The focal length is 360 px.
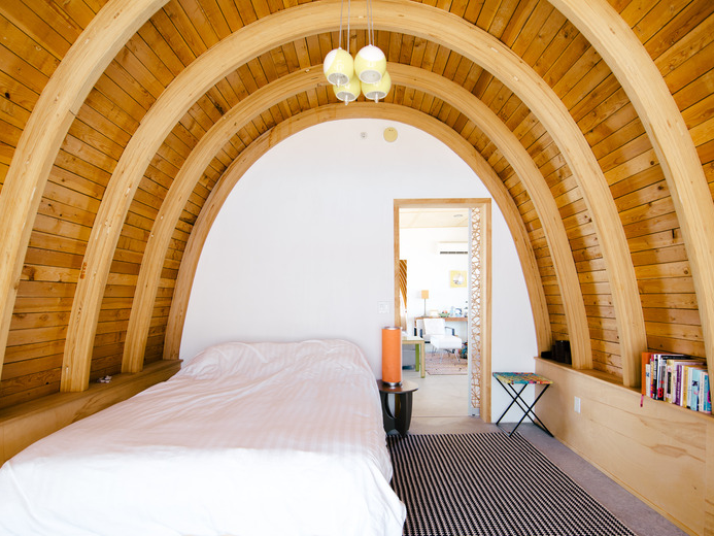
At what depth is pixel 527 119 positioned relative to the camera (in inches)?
115

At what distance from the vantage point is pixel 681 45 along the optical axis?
171cm

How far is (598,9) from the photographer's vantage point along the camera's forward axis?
1814 millimetres

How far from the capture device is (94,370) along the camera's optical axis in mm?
2947

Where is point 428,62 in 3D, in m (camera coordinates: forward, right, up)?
(3.09, 0.61, 1.76)

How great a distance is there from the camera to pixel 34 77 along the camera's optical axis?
6.07 ft

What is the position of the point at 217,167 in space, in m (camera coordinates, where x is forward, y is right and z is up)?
(3.72, -1.40, 1.02)

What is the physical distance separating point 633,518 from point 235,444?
7.86ft

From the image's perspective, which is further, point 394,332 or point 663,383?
point 394,332

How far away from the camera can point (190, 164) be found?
10.4 feet

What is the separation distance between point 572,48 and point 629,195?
3.33 feet

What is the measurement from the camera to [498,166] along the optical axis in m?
3.70

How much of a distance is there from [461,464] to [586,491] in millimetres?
856

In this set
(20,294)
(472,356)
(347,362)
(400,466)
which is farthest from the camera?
(472,356)

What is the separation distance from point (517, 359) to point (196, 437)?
3.14 m

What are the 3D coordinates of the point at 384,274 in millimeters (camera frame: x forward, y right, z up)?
(3848, 301, -70)

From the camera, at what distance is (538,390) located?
3695mm

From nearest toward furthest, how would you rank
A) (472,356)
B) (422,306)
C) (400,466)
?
1. (400,466)
2. (472,356)
3. (422,306)

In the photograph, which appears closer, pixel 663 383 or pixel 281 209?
pixel 663 383

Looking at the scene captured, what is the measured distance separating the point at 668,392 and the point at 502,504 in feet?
4.14

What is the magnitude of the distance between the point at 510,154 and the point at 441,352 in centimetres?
584

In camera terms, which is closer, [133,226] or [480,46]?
[480,46]

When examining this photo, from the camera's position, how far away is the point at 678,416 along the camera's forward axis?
216 centimetres
